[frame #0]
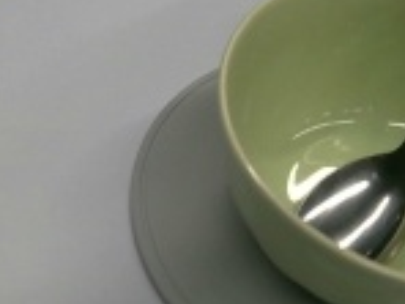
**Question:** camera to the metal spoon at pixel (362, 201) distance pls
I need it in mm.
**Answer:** 198 millimetres

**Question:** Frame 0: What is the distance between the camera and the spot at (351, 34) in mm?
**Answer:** 226 millimetres

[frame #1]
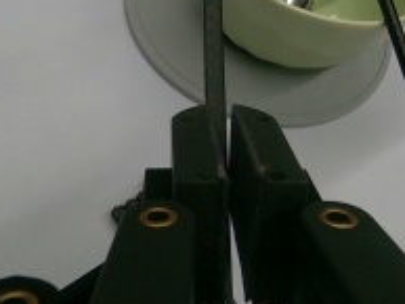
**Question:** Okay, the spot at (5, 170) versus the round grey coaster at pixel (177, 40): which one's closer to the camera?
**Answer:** The spot at (5, 170)

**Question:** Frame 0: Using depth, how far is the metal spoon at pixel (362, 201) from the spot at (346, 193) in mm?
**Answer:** 6 millimetres

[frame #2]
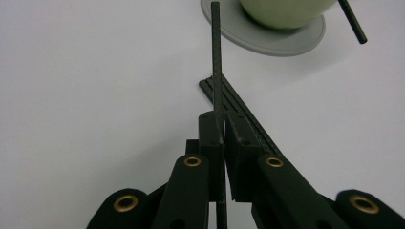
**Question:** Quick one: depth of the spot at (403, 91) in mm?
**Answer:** 230 millimetres

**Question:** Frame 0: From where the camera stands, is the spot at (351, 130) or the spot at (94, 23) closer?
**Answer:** The spot at (351, 130)

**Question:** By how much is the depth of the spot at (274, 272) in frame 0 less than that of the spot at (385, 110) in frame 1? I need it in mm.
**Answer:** 41 millimetres

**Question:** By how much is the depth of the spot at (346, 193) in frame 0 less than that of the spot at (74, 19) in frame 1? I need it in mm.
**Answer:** 37 millimetres

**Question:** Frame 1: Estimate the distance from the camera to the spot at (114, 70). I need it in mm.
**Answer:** 230 millimetres

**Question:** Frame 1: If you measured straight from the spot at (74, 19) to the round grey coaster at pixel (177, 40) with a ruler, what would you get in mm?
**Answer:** 57 millimetres

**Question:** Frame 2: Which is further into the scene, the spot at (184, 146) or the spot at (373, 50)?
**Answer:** The spot at (373, 50)

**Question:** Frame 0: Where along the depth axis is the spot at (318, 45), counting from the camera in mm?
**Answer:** 224 millimetres

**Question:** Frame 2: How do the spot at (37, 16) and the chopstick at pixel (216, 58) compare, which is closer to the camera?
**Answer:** The chopstick at pixel (216, 58)

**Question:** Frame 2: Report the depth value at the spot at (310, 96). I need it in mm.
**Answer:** 206 millimetres

